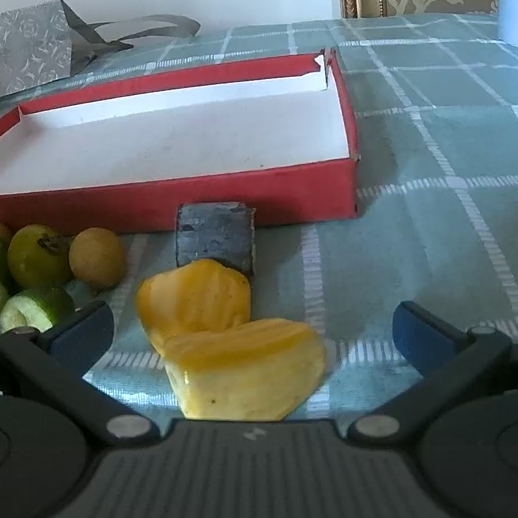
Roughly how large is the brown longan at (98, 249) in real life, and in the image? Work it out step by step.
Physical size ≈ 3.1 cm
Opposite edges: (98, 227), (98, 290)
Size in pixels = 290 - 227 = 63 px
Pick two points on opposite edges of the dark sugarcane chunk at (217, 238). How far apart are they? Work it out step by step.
Physical size ≈ 3.4 cm
Opposite edges: (175, 236), (254, 240)
Size in pixels = √((254 - 175)² + (240 - 236)²) = 79 px
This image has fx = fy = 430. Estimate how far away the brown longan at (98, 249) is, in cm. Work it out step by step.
Depth = focal length · physical size / size in pixels = 430 · 3.1 / 63 = 21.2 cm
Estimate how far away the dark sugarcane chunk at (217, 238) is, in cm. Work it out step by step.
Depth = focal length · physical size / size in pixels = 430 · 3.4 / 79 = 18.5 cm
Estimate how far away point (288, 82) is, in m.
0.366
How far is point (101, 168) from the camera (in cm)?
30.5
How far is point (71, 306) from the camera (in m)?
0.167
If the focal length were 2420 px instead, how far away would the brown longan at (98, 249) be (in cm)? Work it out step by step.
Depth = focal length · physical size / size in pixels = 2420 · 3.1 / 63 = 119.1 cm
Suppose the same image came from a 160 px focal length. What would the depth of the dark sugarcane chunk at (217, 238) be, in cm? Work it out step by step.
Depth = focal length · physical size / size in pixels = 160 · 3.4 / 79 = 6.9 cm
